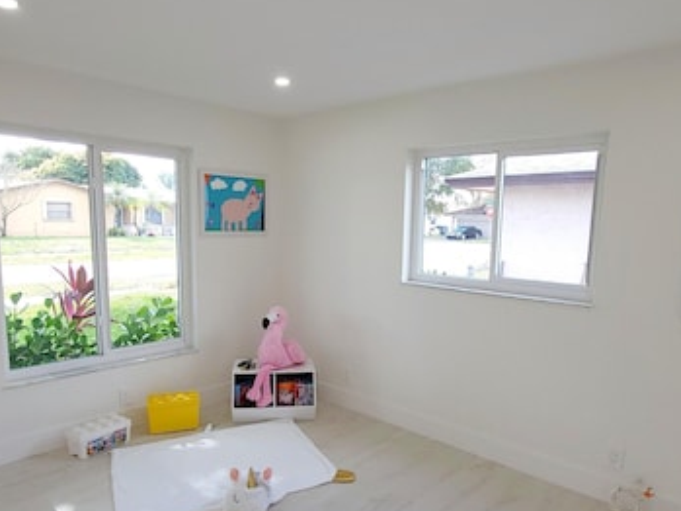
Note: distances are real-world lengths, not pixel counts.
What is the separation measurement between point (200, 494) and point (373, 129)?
2608 millimetres

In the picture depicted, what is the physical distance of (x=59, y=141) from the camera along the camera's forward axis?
10.6ft

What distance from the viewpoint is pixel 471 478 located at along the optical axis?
278cm

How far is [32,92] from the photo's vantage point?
302cm

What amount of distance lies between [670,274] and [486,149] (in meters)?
1.28

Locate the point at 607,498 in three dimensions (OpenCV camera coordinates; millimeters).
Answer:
(1446, 1314, 2509)

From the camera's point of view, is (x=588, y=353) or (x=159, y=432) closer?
(x=588, y=353)

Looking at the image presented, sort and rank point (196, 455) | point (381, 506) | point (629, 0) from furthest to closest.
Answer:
point (196, 455)
point (381, 506)
point (629, 0)

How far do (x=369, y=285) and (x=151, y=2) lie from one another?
88.0 inches

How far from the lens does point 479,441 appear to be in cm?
307

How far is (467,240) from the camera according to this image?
3.28 metres

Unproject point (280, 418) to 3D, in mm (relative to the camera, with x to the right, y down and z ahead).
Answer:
(-437, 1215, 3593)

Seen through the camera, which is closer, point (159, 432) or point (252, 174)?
point (159, 432)

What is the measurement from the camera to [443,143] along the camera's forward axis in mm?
3256

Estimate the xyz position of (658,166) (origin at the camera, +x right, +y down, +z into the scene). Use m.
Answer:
(1.56, -0.42, 2.40)

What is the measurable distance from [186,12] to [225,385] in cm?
276

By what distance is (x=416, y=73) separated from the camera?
296 cm

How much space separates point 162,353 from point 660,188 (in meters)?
3.31

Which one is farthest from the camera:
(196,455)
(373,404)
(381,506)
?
(373,404)

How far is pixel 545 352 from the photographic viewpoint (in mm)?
2779

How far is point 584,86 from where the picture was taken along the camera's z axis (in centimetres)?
265

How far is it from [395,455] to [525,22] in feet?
8.15

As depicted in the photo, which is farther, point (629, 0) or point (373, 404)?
point (373, 404)
